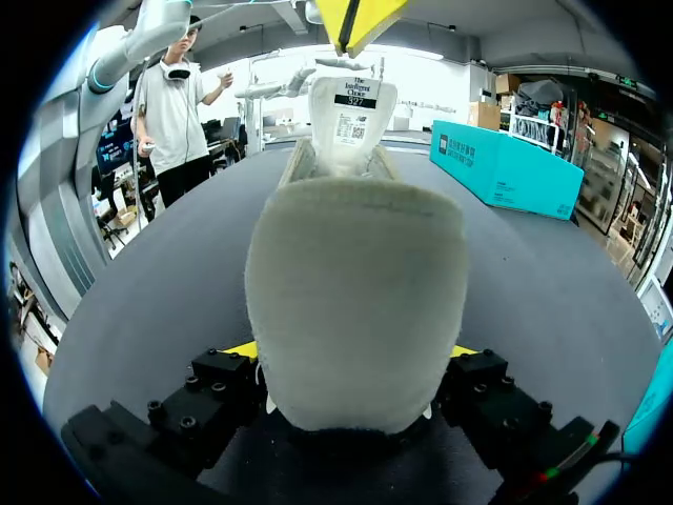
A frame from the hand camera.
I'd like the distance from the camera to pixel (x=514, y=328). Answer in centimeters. 14.2
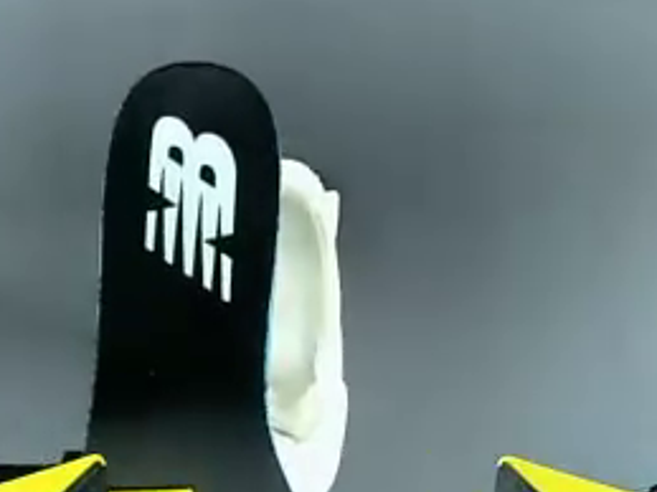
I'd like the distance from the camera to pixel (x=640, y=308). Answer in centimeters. 49.9
